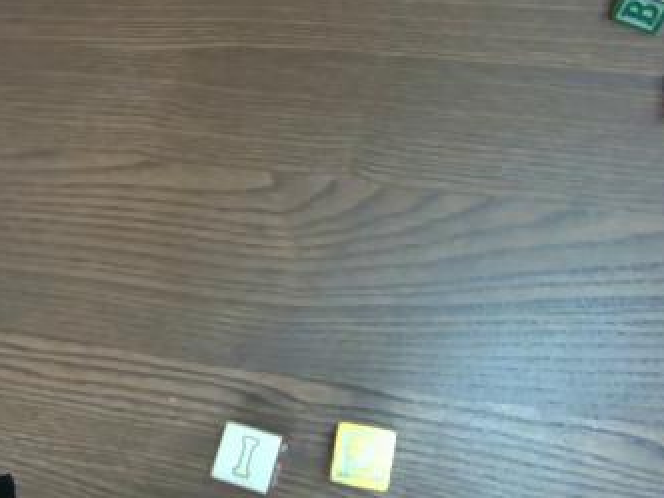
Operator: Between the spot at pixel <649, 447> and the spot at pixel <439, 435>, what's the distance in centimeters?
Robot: 10.9 cm
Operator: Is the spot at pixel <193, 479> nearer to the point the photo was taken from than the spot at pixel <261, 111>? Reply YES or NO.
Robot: YES
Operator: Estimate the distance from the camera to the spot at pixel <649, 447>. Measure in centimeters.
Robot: 34.0 cm
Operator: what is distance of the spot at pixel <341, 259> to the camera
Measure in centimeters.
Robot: 38.4 cm
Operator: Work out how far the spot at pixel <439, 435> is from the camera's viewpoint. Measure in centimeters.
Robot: 35.0 cm
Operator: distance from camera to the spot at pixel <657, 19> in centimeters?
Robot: 40.1 cm
